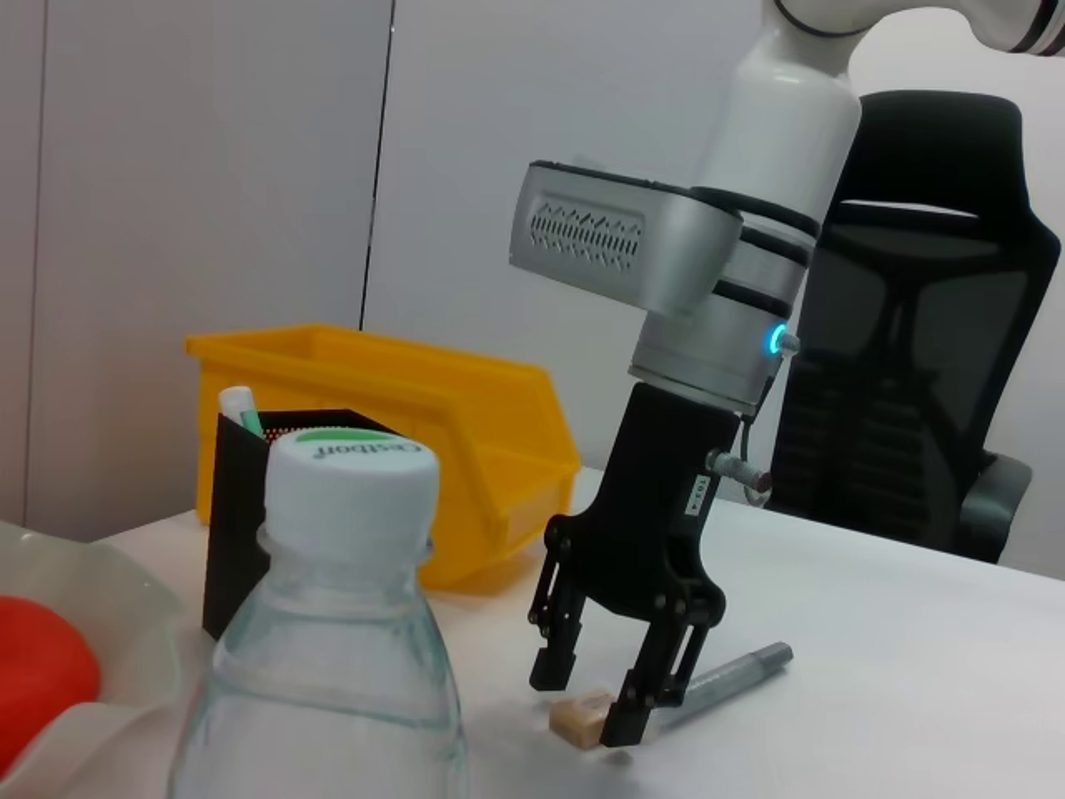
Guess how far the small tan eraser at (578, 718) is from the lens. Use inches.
17.2 in
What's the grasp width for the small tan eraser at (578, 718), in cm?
2.5 cm
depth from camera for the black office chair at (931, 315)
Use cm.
172.7 cm
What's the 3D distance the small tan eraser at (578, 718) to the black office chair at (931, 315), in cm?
148.0 cm
